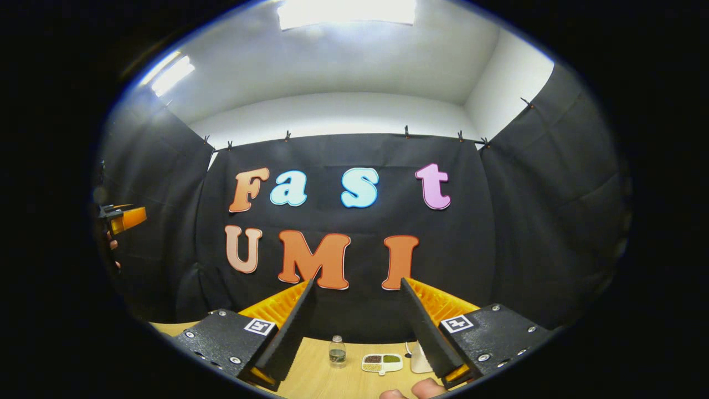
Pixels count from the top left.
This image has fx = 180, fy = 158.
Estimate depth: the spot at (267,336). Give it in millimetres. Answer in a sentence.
From where the picture was taken, the spot at (267,336) is about 53 mm away.
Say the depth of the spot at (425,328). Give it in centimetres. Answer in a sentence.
From where the picture was taken, the spot at (425,328) is about 7.2 cm away.
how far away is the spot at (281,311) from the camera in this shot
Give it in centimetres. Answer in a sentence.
Measured from the camera, the spot at (281,311) is 8.3 cm away.
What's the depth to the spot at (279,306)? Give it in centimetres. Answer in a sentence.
The spot at (279,306) is at a depth of 8.7 cm.
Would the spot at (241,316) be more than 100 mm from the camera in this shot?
No.
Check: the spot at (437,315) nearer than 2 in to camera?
No.
